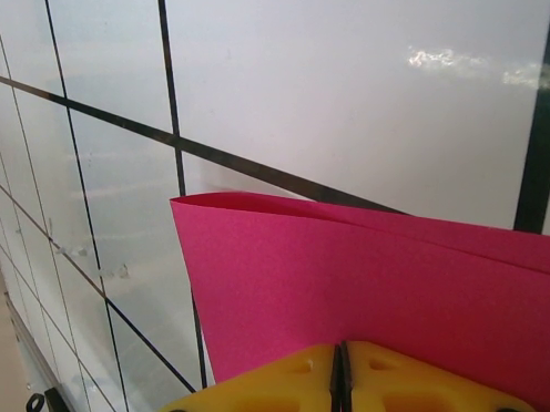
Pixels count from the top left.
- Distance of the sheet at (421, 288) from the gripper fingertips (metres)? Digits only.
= 0.031
